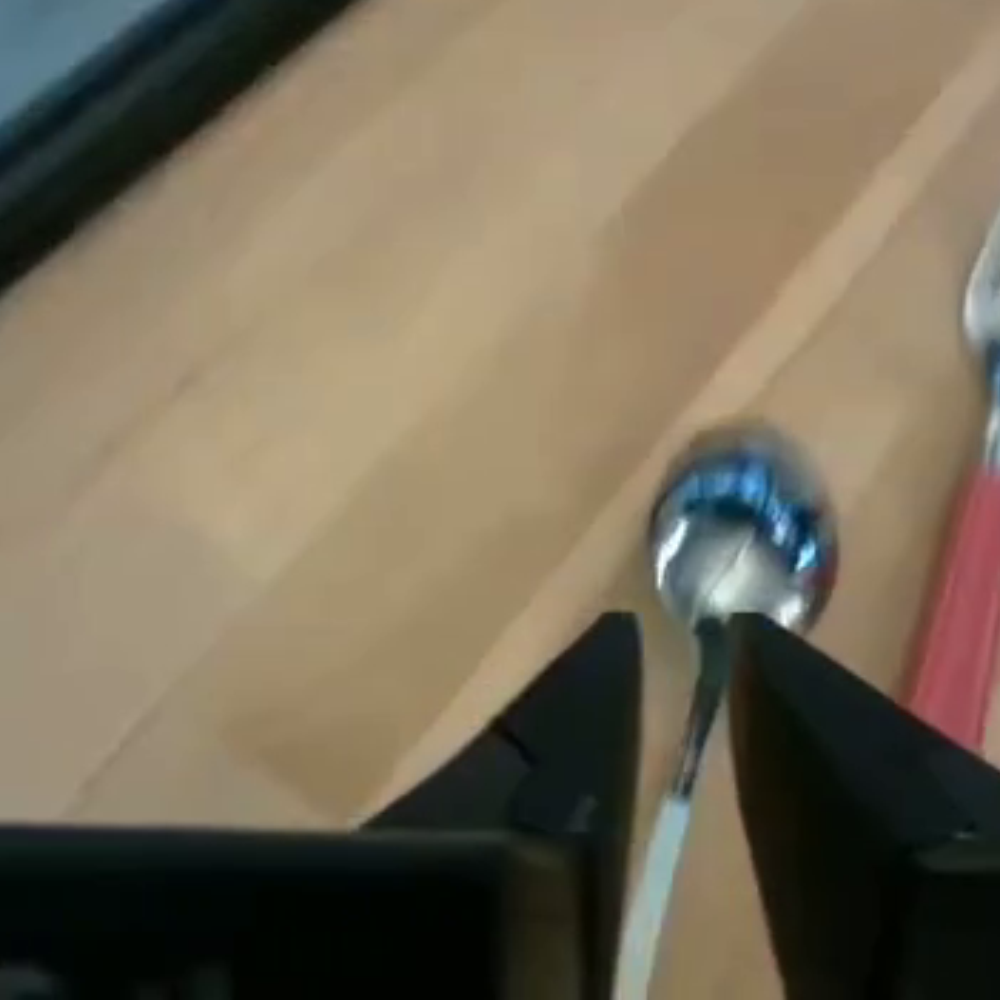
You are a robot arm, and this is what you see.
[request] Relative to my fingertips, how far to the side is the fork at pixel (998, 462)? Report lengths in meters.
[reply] 0.092 m to the right
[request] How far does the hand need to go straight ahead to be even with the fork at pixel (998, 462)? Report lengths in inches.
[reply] 4.8 in
